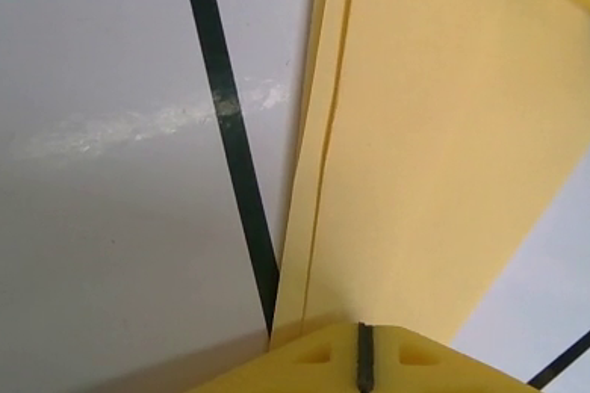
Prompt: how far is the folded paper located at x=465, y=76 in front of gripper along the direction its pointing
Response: 0.040 metres.

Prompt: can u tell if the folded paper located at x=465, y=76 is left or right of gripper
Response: The answer is right.

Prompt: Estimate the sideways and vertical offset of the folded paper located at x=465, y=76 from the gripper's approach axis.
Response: Move 0.019 metres right and 0.032 metres up.

